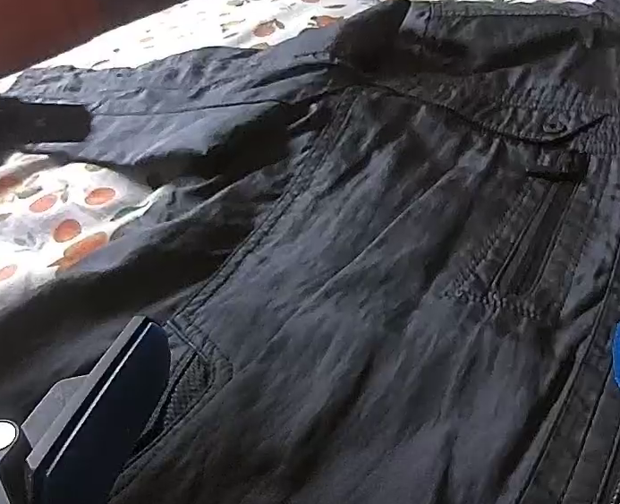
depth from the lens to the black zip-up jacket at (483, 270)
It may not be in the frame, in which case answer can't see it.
22.0 cm

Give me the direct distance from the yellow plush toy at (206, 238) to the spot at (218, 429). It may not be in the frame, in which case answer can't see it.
can't see it

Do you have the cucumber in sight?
no

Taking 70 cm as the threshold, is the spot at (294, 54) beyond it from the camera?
no

